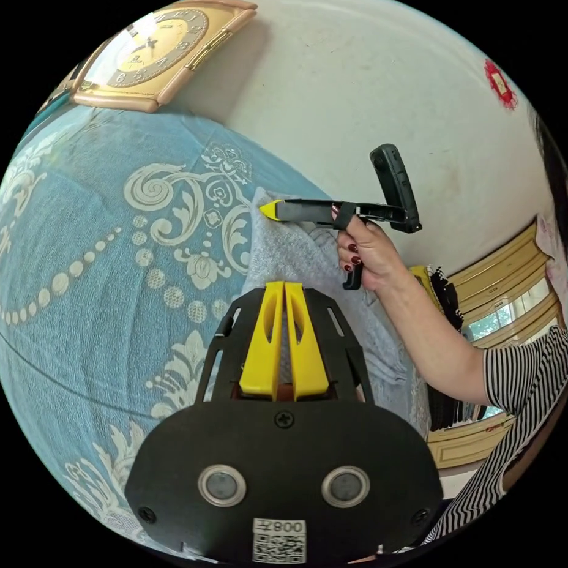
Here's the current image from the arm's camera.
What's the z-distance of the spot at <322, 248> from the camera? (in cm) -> 26.8
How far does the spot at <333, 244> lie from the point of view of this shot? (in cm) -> 29.9
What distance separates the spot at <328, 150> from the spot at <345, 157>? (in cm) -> 5.2
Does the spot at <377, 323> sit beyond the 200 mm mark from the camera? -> yes
